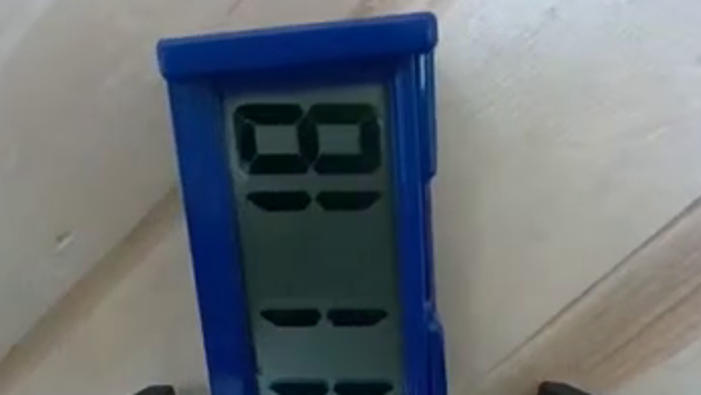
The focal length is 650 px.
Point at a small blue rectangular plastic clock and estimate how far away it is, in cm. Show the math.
Position in the image: (323, 246)
Endpoints: (193, 261), (431, 237)
Apparent span = √((431 − 193)² + (261 − 237)²) = 239 px
Real span ≈ 3.2 cm
Distance = focal length × real span / apparent span = 650 × 3.2 / 239 = 8.7 cm
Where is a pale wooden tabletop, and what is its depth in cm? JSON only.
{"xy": [695, 188], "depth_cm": 9.6}
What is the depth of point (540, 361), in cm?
10.5
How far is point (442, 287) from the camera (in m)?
0.10
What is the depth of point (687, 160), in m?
0.10
